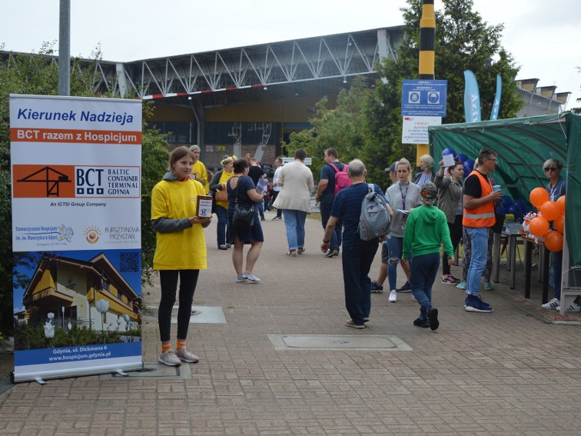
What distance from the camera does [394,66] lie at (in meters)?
25.1

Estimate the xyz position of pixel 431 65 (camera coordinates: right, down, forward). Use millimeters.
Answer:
(2585, -2789, 14849)

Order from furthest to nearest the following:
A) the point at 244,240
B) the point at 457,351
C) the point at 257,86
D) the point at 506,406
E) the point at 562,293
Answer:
the point at 257,86
the point at 244,240
the point at 562,293
the point at 457,351
the point at 506,406

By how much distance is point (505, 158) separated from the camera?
13.7 m

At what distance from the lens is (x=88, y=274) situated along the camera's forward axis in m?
6.49

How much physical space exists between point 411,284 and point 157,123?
67562 mm

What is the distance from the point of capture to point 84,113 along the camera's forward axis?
6.37 metres

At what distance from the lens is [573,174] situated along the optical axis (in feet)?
30.3

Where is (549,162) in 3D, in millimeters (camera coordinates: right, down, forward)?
(3284, -701, 10235)

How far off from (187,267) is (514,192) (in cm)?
880

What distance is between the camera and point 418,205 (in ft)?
34.9

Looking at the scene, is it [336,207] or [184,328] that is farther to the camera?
[336,207]

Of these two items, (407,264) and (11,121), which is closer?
(11,121)

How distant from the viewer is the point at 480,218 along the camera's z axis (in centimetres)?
991

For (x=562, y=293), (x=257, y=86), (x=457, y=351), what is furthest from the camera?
(x=257, y=86)

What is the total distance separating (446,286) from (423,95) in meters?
4.36

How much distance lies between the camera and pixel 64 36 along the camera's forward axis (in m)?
9.09

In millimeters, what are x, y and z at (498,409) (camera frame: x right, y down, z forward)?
(1534, 1412, 5971)

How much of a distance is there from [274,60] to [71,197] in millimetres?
53606

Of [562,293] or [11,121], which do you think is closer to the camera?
[11,121]

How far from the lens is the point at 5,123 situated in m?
7.34

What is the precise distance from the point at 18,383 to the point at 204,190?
7.38 feet

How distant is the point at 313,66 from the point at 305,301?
4604 cm
